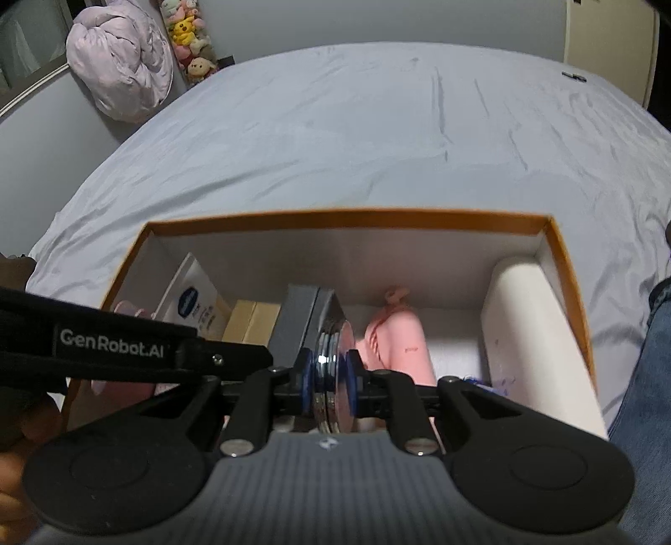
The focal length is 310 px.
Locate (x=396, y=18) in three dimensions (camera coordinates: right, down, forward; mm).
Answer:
(325, -1313, 1105)

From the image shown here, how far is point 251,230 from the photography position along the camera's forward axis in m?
0.188

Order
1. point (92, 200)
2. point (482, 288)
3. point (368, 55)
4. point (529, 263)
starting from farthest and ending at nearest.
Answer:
point (368, 55), point (92, 200), point (482, 288), point (529, 263)

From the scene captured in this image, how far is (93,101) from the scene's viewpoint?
38.02 inches

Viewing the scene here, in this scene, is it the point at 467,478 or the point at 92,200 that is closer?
the point at 467,478

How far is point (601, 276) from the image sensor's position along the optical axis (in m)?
0.217

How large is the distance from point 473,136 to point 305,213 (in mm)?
346

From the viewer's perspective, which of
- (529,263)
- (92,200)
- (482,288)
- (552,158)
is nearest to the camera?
(529,263)

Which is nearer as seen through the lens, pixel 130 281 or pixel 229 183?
pixel 130 281

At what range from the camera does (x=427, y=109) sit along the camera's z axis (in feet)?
1.447

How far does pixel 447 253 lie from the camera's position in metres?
0.179

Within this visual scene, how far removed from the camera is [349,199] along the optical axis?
0.333 metres

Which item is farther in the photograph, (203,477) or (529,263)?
(529,263)

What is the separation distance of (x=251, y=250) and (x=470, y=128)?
1.258 feet

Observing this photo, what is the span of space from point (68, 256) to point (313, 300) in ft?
1.515

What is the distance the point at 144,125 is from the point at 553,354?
99.0 centimetres

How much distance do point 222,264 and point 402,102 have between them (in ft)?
1.436

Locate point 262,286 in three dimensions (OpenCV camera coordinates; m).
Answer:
(-0.053, 0.001, 0.243)

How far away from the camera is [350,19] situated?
1.173m

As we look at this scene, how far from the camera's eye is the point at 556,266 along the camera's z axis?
5.34 inches

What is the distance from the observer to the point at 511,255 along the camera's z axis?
0.547ft

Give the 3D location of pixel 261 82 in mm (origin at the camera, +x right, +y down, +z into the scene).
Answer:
(-180, -525, 681)

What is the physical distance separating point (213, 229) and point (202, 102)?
0.714 meters
